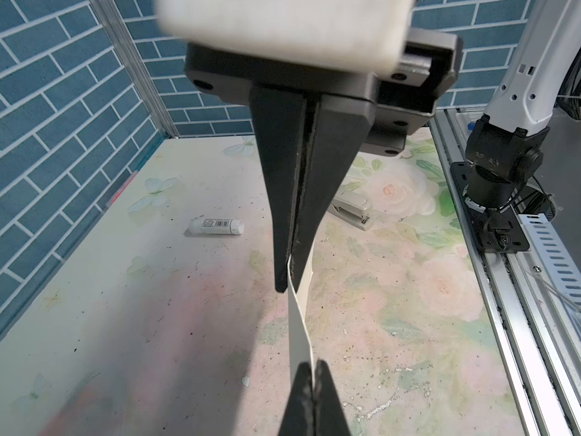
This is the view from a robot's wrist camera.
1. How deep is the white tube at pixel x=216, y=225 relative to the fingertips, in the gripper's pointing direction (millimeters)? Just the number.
372
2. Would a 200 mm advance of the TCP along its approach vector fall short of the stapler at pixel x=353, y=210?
yep
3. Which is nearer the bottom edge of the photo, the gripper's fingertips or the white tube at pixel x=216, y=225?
the gripper's fingertips
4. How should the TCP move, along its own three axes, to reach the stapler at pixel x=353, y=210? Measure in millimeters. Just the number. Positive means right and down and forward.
(79, 115, 357)
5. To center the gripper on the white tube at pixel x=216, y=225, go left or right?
left
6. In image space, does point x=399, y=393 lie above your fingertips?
nope
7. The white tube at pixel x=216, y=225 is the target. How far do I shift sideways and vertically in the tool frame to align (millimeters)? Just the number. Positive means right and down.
(-165, 147)
